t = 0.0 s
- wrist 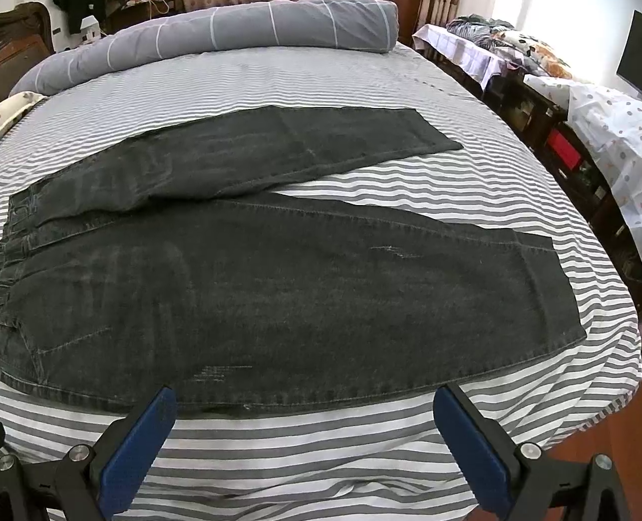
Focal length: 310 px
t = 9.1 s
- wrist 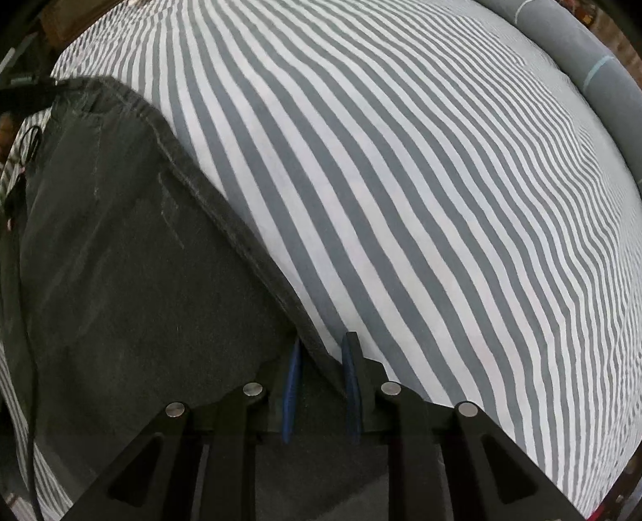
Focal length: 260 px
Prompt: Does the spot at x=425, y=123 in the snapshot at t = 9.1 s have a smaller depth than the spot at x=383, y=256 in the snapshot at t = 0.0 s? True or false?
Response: true

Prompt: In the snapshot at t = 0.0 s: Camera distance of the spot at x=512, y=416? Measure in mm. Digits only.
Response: 222

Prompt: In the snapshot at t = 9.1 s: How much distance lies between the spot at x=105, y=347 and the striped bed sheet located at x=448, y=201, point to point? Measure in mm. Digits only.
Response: 205

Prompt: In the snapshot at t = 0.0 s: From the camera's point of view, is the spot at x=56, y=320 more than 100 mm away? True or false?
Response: true

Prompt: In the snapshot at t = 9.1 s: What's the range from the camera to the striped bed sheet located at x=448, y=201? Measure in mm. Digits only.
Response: 120

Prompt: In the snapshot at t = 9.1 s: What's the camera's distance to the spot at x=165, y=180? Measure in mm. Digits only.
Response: 116

